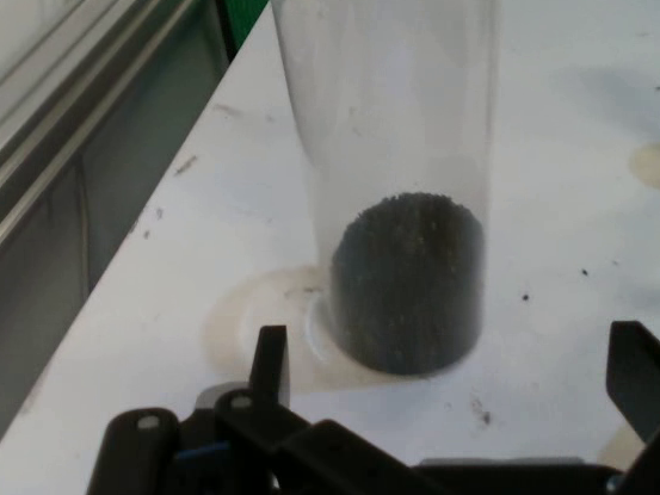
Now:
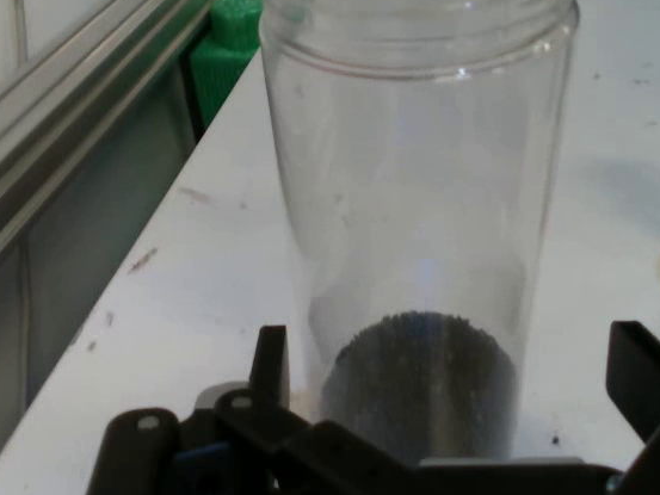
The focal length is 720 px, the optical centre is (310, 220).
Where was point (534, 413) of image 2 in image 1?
[508, 279]
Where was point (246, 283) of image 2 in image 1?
[272, 183]
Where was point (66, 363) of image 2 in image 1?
[126, 248]
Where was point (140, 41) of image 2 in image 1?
out of view
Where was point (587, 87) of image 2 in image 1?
[588, 2]
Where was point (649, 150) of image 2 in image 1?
[637, 59]
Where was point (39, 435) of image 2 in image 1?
[109, 302]
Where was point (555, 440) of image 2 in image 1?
[525, 297]
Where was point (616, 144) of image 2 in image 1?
[607, 54]
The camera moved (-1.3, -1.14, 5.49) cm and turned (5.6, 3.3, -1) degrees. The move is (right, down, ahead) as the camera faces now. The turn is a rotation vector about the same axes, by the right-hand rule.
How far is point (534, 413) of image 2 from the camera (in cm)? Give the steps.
In image 1: (508, 279)
Lens distortion: small
Without the rotation = (508, 279) rotated by (-5.6, -3.3, 1) degrees = (465, 352)
Shift in x = 465 - 534 = -69 px
Pixels from centre = 465 - 310 = 155 px
Depth = (focal length · move right - pixels from centre · move ahead) / shift = (720 · (-1.3) - 155 · 5.49) / (-69) = (-936 - 850.95) / (-69) = -1786.95 / (-69) = 25.9 cm
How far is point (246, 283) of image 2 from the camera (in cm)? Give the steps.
In image 1: (272, 183)
Lens distortion: small
Without the rotation = (272, 183) rotated by (-5.6, -3.3, 1) degrees = (230, 252)
Shift in y = 252 - 283 = -31 px
Pixels from centre = 252 - 220 = 32 px
Depth = (focal length · move down - pixels from centre · move ahead) / shift = (720 · (-1.14) - 32 · 5.49) / (-31) = (-820.8 - 175.68) / (-31) = -996.48 / (-31) = 32.1 cm
